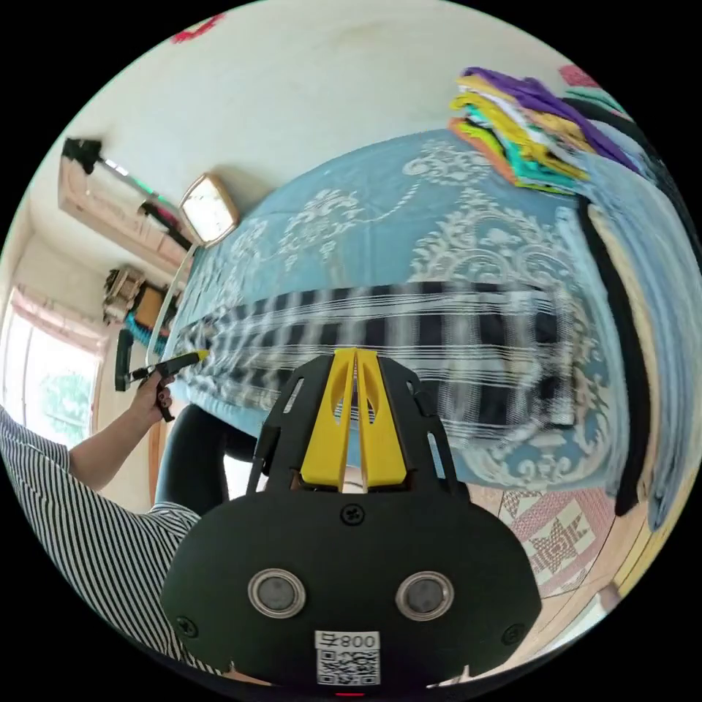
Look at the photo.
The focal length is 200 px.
camera range to the bedspread located at 365,212 (mm) = 490
sensor-to-pixel 389,202 distance (mm) = 461
pixel 492,394 depth estimate (mm) = 242
